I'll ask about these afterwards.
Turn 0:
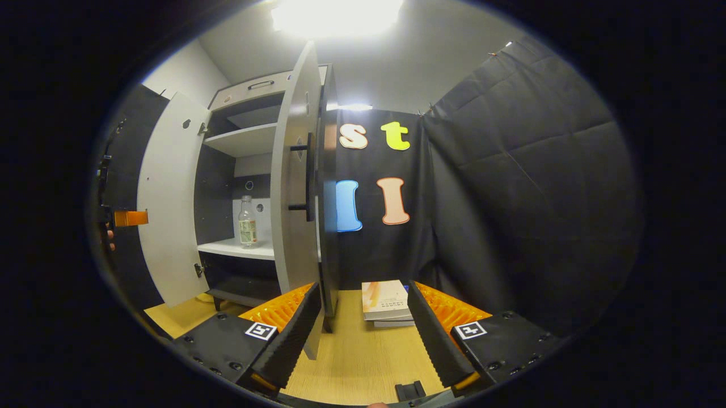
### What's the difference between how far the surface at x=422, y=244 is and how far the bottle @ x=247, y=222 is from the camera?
50.0 cm.

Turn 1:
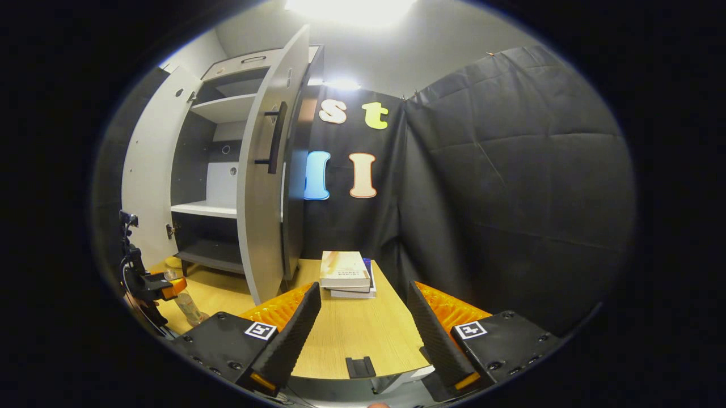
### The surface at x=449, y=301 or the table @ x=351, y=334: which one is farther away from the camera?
The table @ x=351, y=334.

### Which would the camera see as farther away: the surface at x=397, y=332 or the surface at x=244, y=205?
The surface at x=397, y=332.

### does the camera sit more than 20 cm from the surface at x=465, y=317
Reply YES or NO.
NO.

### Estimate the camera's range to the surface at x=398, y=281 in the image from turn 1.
105.1 cm.

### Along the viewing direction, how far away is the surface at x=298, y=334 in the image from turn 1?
8.0 cm.

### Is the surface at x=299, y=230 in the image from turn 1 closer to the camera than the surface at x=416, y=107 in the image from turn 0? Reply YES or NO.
YES.

